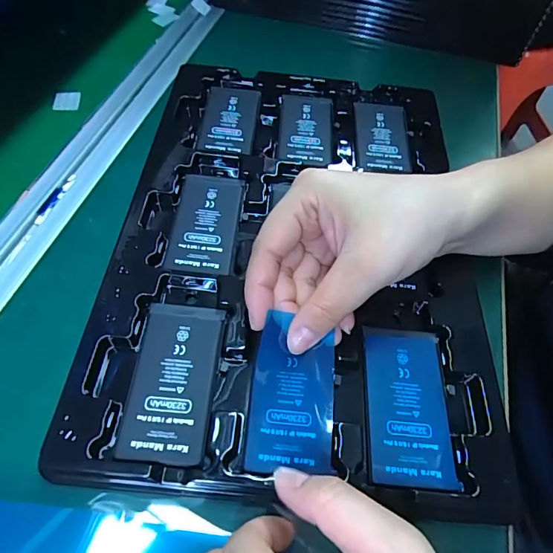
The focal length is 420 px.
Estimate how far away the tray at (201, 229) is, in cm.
28.5
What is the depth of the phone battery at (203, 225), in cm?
28.2
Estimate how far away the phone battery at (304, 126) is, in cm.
34.2
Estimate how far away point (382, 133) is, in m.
0.340
